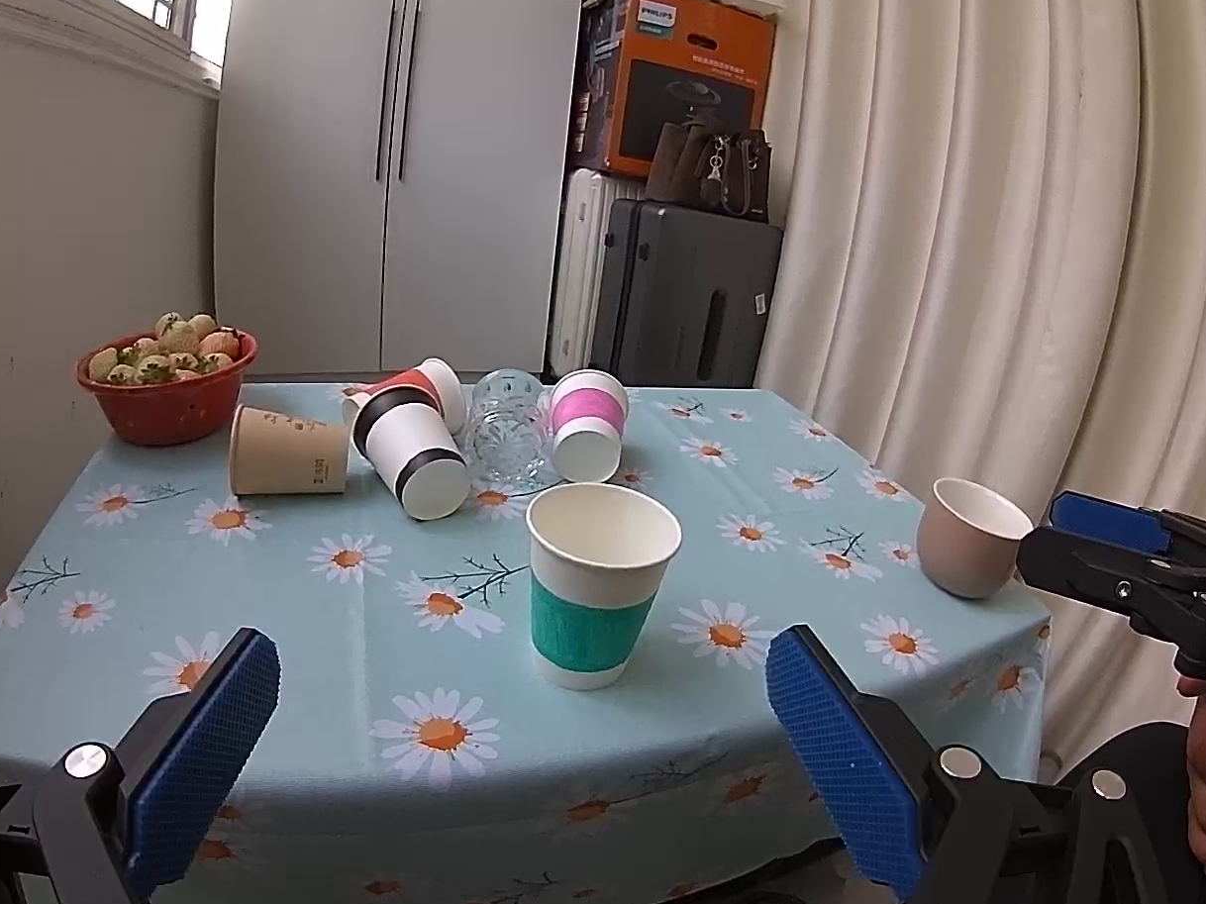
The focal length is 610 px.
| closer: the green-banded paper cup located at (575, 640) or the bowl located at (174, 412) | green-banded paper cup |
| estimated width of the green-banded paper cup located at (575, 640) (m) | 0.061 |
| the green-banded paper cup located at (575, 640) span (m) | 0.104 |
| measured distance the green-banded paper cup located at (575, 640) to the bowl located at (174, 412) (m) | 0.394 |
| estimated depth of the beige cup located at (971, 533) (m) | 0.365 |
